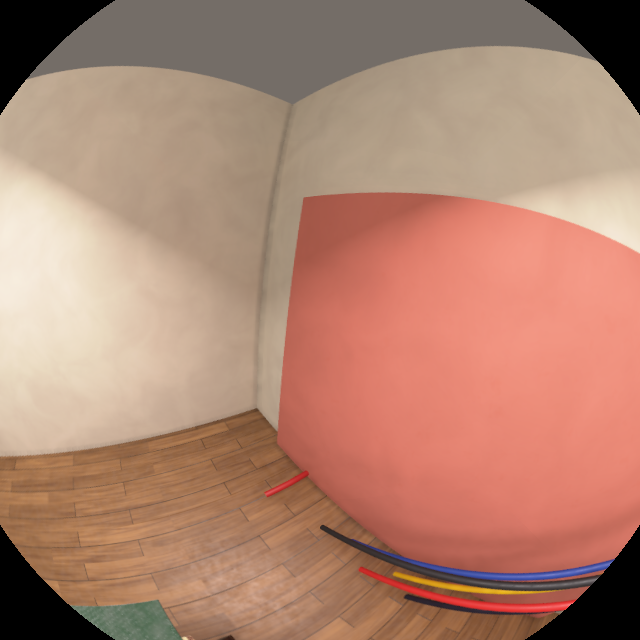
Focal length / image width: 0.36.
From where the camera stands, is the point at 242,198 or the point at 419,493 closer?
the point at 419,493

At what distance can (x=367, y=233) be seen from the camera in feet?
2.670

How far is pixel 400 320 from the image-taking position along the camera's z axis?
29.85 inches

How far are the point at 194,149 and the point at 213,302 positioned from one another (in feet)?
3.235

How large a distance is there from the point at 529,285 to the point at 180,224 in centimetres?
157.4

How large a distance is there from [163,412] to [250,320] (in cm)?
98.7

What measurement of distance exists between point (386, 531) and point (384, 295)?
49.93 inches

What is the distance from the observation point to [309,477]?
1319mm

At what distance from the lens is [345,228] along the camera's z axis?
0.889 meters

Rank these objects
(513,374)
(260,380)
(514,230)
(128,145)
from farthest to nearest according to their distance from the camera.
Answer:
1. (260,380)
2. (128,145)
3. (513,374)
4. (514,230)

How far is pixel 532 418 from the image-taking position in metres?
0.420

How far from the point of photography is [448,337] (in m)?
0.633

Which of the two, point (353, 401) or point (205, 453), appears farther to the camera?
point (205, 453)

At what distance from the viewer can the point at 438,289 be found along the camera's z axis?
64.3 cm

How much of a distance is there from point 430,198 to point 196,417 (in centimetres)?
200.9

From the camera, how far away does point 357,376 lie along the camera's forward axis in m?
0.930

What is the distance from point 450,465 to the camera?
623 mm

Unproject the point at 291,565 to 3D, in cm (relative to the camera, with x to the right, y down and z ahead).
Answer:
(-15.0, 129.3, 69.7)

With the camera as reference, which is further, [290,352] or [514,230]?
[290,352]

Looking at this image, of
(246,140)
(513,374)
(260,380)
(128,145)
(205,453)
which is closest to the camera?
(513,374)

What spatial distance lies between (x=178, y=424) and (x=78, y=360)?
91.5 centimetres

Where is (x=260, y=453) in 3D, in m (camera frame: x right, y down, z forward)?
(-0.442, 0.991, 1.463)

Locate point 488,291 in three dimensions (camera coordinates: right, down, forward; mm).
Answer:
(478, -81, 524)
